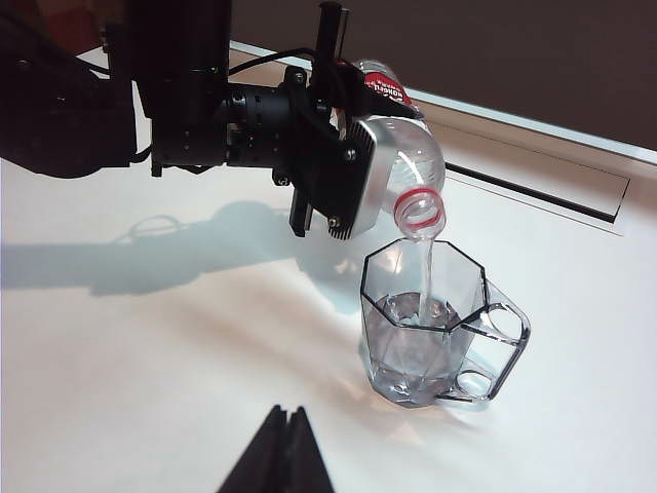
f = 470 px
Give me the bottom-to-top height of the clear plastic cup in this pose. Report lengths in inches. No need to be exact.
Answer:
4
